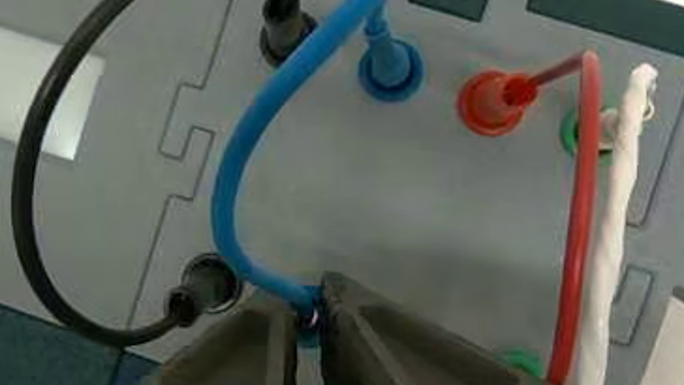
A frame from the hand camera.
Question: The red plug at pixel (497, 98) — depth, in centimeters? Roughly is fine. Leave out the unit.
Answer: 17

